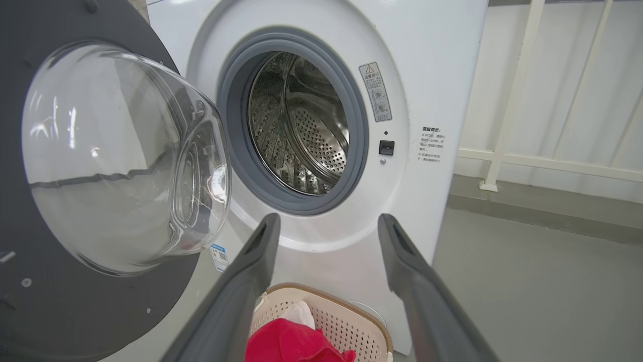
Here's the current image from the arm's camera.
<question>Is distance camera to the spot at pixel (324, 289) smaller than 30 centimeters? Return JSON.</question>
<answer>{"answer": false}</answer>
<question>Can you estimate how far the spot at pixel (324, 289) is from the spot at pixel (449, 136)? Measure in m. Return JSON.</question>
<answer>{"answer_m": 0.406}</answer>
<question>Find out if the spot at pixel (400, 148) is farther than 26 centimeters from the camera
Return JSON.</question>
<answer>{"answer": true}</answer>
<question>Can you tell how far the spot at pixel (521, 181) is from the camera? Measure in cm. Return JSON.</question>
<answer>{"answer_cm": 112.5}</answer>
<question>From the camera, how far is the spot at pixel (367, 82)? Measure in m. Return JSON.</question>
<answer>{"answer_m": 0.350}</answer>
